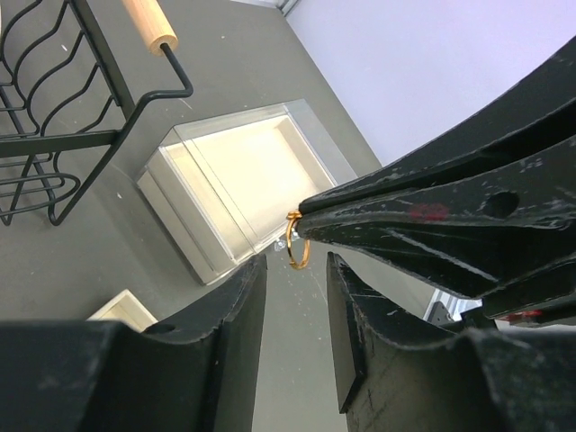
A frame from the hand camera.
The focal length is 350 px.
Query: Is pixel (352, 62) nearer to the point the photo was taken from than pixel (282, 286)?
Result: No.
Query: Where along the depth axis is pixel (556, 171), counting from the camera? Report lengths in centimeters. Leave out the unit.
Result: 8.7
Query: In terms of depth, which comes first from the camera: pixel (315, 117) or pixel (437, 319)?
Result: pixel (315, 117)
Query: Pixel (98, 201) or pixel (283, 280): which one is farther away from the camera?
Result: pixel (283, 280)
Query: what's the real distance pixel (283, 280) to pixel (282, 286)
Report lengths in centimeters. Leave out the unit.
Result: 0.9
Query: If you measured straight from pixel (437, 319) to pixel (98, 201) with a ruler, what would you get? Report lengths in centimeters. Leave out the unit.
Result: 59.9
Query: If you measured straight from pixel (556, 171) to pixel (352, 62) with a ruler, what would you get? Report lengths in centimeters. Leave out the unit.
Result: 83.2
